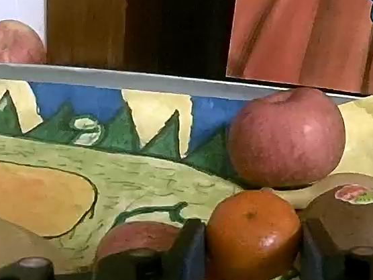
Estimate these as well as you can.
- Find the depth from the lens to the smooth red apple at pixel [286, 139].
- The smooth red apple at pixel [286, 139] sits about 0.29 metres away.
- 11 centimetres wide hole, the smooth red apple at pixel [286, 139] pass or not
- Yes
